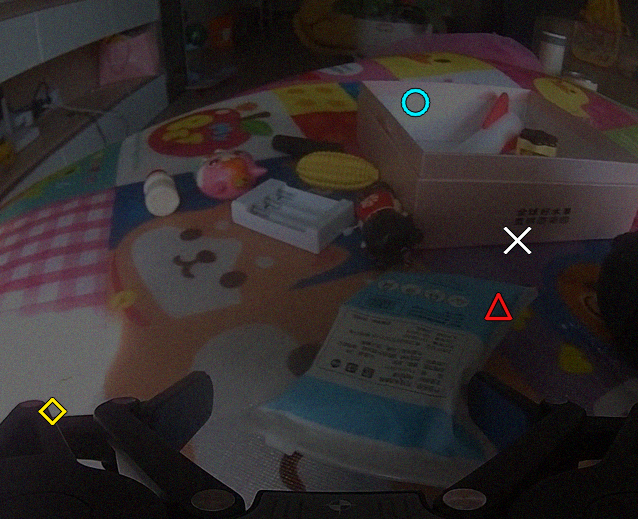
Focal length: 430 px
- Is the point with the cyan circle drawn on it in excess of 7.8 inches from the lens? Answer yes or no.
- Yes.
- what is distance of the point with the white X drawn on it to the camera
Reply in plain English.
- It's about 10.8 inches away.
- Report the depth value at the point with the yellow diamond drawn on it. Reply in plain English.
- It's roughly 6.9 inches from the lens.
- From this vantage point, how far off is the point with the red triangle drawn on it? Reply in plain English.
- The point with the red triangle drawn on it sits about 6.5 inches away.
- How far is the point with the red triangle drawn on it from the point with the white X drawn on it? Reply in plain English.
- It's about 5.2 inches.
